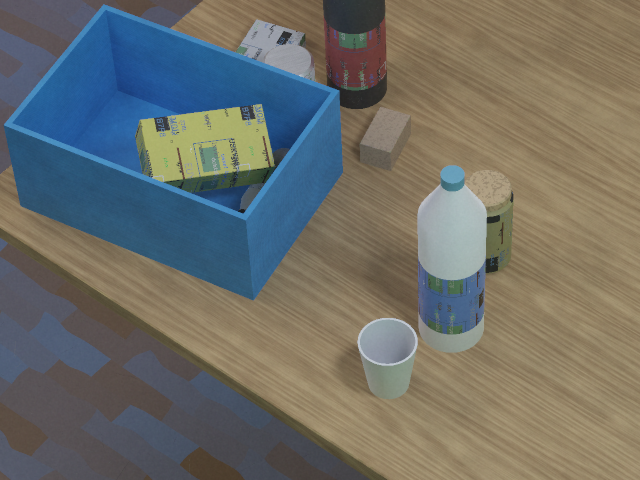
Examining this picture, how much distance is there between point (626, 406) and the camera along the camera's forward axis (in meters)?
3.072

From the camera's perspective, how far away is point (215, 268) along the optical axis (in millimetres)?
3198

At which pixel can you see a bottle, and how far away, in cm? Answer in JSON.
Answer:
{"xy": [451, 264], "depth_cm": 299.6}

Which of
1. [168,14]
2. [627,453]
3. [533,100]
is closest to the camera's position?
[627,453]

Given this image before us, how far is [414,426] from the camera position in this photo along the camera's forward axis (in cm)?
306.5

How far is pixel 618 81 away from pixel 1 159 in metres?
1.346

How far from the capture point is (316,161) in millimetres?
3238

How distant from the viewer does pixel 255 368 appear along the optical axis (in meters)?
3.135

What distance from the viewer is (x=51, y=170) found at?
10.581 feet

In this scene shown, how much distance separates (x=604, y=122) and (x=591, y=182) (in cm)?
11.7

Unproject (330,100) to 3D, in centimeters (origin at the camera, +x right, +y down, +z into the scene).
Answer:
(1.4, -19.0, 320.9)

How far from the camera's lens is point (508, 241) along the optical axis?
318.6 centimetres

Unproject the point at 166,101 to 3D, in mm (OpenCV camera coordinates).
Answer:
(-224, -202, 3425)

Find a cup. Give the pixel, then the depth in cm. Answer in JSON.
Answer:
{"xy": [388, 356], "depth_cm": 311.2}

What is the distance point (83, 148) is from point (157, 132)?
22.3 centimetres

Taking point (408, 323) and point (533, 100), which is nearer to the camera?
point (408, 323)

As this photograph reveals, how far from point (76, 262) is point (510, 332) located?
61.0 centimetres

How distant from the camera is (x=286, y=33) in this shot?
3.491 metres

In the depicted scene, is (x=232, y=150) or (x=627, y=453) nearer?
(x=627, y=453)
